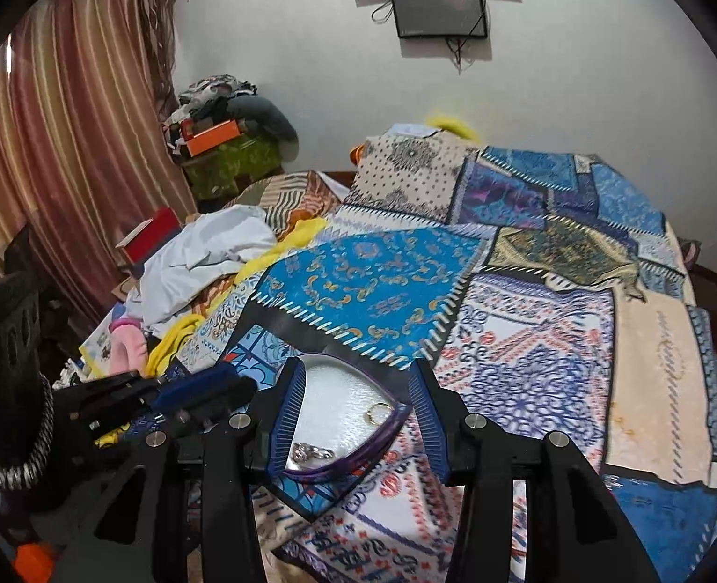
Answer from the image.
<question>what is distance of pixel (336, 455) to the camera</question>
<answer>~6.7 in</answer>
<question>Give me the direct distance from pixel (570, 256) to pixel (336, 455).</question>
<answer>~15.2 in</answer>
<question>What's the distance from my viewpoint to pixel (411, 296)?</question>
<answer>~11.5 in</answer>
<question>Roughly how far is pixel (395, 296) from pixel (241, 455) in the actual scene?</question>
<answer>~9.8 in</answer>
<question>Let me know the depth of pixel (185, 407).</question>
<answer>~4.4 in</answer>
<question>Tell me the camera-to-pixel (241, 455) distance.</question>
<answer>~2.5 in</answer>
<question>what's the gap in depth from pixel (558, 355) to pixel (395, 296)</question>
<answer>~4.7 in</answer>
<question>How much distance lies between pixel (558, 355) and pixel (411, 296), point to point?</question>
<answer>~6.2 in</answer>
